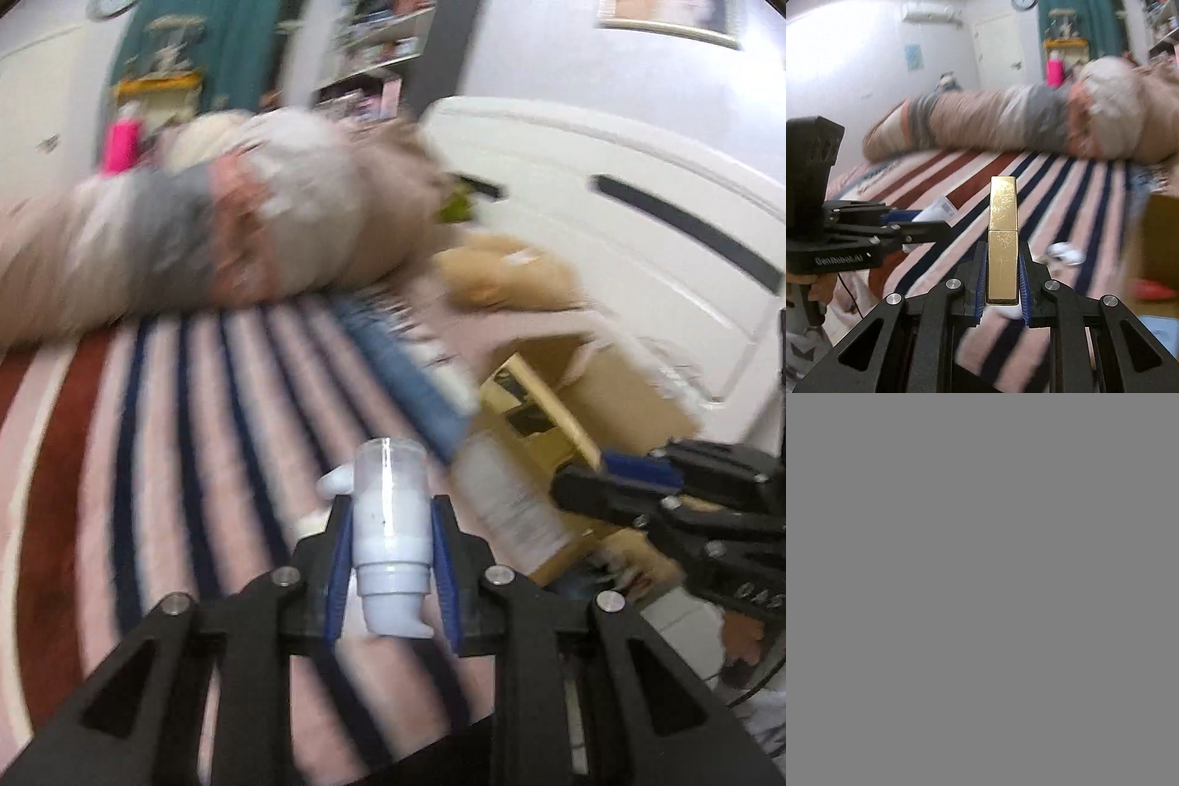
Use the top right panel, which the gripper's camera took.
**narrower than 0.044m, the long gold box at (1002, 235)?
A: Yes
B: No**
A

**Now find how far the bottle at (939, 208) is from the long gold box at (1002, 235).
A: 0.048m
B: 0.084m**
B

**Depth estimate for the long gold box at (1002, 235), please.
A: 0.171m
B: 0.122m
C: 0.087m**
B

**Say the depth of the rolled quilt at (1015, 122).
A: 0.626m
B: 0.937m**
A

